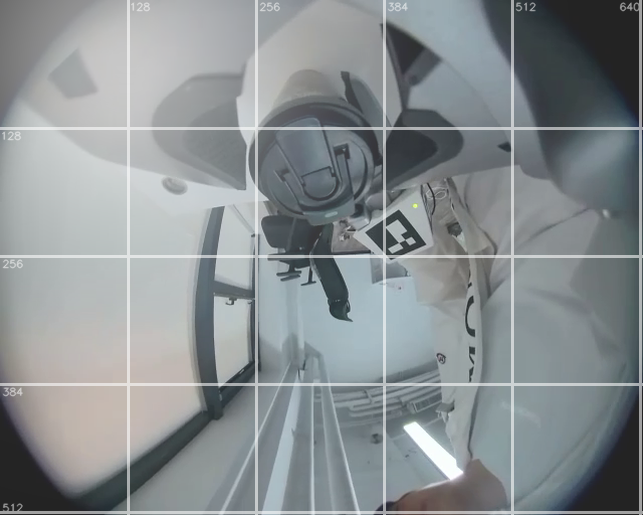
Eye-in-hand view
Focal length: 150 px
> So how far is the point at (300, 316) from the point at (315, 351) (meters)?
Around 0.86 m
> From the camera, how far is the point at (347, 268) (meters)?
Around 3.26 m
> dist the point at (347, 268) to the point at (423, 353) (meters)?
Around 2.75 m
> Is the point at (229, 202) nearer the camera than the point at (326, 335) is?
Yes
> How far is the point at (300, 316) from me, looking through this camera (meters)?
Around 2.48 m
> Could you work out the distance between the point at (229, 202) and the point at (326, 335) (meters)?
Around 2.94 m
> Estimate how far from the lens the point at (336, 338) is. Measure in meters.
Around 2.77 m
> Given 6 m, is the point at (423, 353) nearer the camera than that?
Yes
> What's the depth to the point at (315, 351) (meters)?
Around 2.66 m
